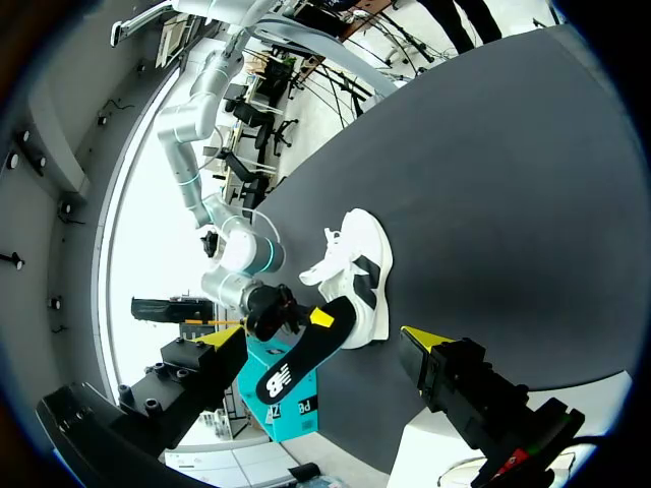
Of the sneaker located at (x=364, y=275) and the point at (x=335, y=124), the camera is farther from the point at (x=335, y=124).
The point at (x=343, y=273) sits 0.387 m from the camera.
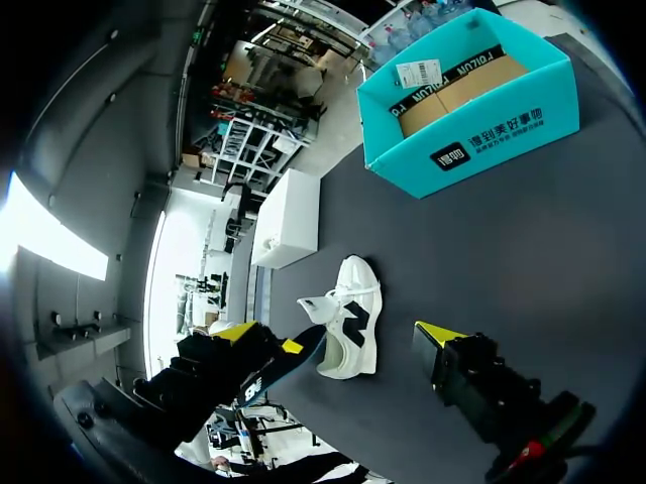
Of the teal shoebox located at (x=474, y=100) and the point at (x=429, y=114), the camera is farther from the point at (x=429, y=114).
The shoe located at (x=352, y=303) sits 0.442 m from the camera.
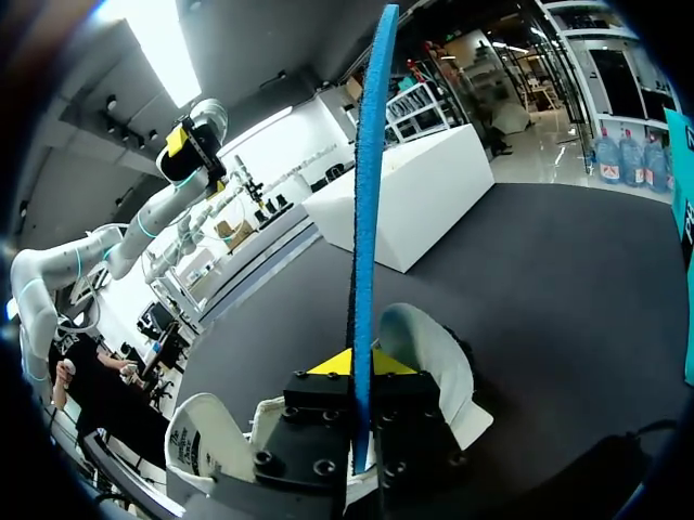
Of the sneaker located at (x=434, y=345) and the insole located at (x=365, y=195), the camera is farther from the sneaker.
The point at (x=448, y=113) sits 2.462 m from the camera.
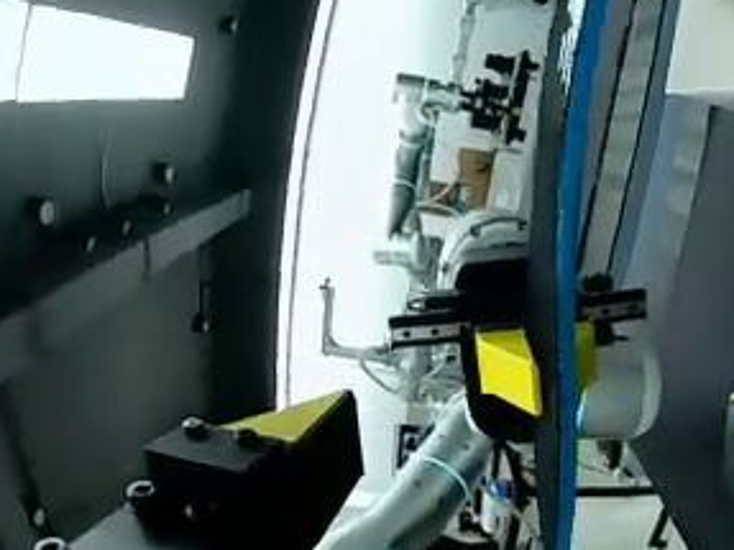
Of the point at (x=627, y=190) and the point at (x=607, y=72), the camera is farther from the point at (x=607, y=72).
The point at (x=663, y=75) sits 1.017 m from the camera.
